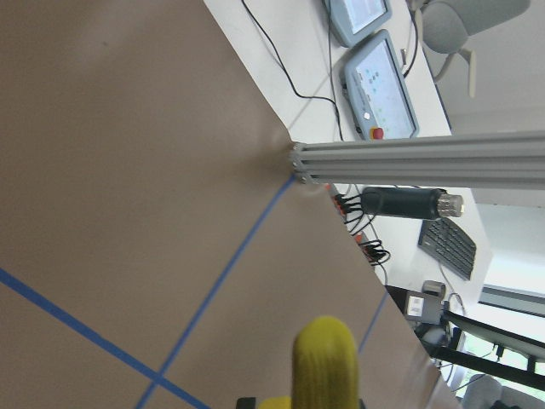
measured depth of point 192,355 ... 0.541 m
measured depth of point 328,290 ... 0.742 m
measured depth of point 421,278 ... 1.234 m
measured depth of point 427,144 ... 0.485 m
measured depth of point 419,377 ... 1.027 m
